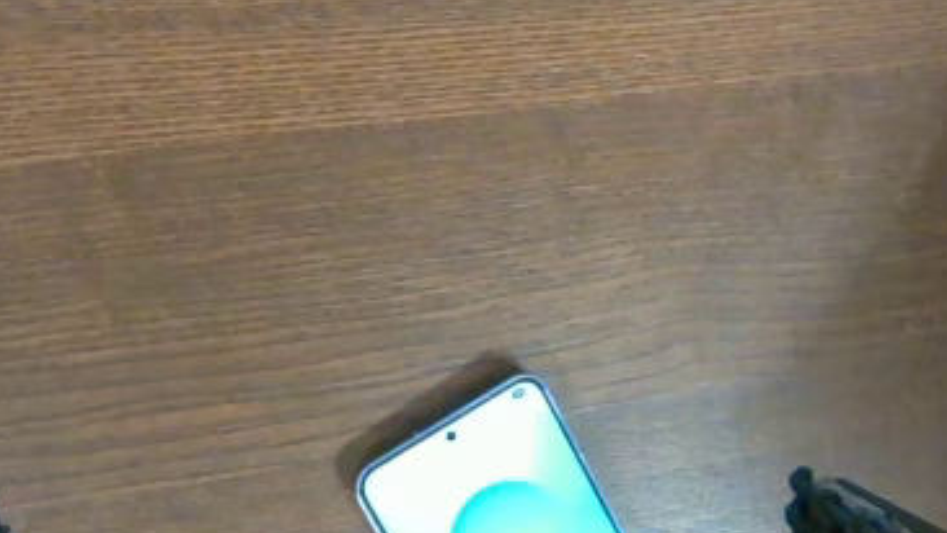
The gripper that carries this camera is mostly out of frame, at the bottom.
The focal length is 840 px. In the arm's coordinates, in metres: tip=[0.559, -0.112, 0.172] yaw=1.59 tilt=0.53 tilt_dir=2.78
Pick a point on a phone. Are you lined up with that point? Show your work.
Phone: at (482, 500)
Going straight down, the gripper lands at: (285, 354)
Gap right in the image: about 0.063 m
Gap up in the image: about -0.047 m
Image right, in the arm's axes = (cos(yaw), sin(yaw)) = (cos(1.59), sin(1.59)) = (-0.019, 1.000)
Image up, in the arm's axes = (-sin(yaw), cos(yaw)) = (-1.000, -0.019)
Move = gap right * image right + gap up * image up = 0.063 * (-0.019, 1.000) + (-0.047) * (-1.000, -0.019) = (0.046, 0.064) m
New position = tip + move = (0.559, -0.112) + (0.046, 0.064) = (0.605, -0.048) m
Distance to move = sqrt(0.046^2 + 0.064^2) = 0.079 m
Lined up (within 0.02 m)? 0.079 >= 0.02, so no
